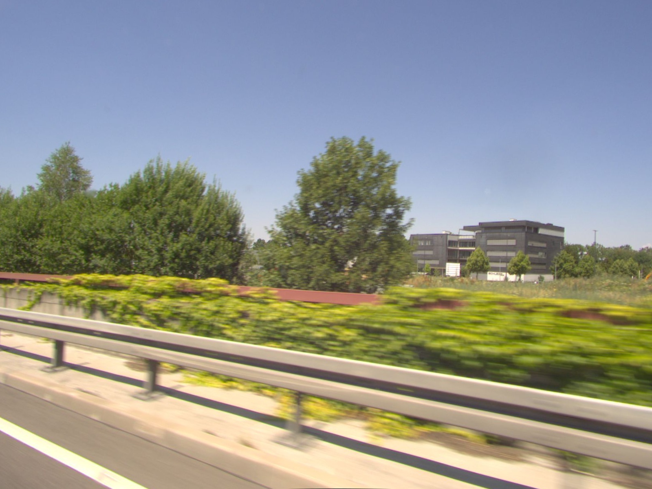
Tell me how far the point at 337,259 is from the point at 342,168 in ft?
12.0

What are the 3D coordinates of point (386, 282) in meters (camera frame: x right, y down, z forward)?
(2.32, 1.38, 15.06)

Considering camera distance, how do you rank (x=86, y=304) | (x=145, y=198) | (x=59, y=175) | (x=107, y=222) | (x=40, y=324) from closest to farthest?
(x=40, y=324) → (x=86, y=304) → (x=107, y=222) → (x=145, y=198) → (x=59, y=175)

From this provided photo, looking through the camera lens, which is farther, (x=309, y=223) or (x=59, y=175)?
(x=59, y=175)

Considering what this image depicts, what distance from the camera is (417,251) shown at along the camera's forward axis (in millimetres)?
16077

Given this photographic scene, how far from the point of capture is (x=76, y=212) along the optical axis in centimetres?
2090

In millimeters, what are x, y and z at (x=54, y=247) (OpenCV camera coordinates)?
(-13178, 138, 19888)

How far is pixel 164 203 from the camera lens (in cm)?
1930

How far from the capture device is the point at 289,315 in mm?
4507

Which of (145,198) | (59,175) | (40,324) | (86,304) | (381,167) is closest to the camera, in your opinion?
(40,324)

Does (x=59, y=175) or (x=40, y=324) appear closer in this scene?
(x=40, y=324)

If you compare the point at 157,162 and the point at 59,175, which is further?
the point at 59,175

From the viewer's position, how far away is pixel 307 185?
53.5ft

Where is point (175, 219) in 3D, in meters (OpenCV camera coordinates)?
(-6.88, -1.11, 18.55)

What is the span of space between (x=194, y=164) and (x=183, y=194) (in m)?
2.00

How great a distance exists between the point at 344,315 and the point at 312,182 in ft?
40.8

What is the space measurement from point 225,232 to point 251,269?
93.4 inches

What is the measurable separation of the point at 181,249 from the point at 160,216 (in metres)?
2.36

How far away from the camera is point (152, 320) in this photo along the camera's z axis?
18.5 feet

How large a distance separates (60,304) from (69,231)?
586 inches

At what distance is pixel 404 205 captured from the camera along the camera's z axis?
16.1 meters

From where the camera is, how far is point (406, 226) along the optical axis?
1618 centimetres

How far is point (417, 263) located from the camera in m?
15.8
